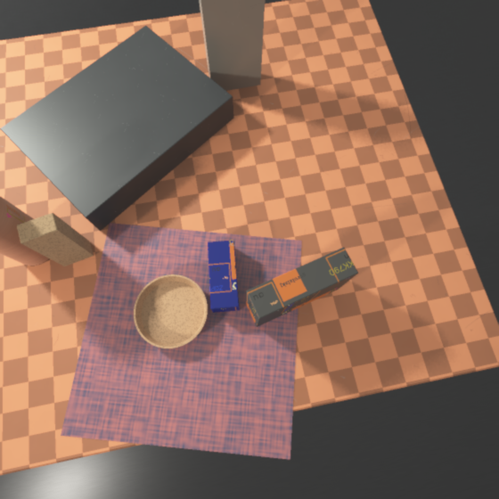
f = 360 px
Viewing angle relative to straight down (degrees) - 18°
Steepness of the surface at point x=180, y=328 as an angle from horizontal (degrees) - 0°
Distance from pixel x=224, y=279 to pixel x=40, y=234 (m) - 0.20 meters
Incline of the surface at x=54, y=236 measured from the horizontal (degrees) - 89°
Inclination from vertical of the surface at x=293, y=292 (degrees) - 90°
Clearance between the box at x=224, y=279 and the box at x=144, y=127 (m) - 0.12 meters
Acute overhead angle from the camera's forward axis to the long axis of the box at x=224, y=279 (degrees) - 7°
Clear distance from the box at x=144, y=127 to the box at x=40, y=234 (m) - 0.02 meters
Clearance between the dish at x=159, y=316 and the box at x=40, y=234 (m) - 0.09 meters
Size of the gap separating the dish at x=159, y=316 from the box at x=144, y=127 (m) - 0.10 meters
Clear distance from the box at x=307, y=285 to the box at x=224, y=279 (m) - 0.01 meters
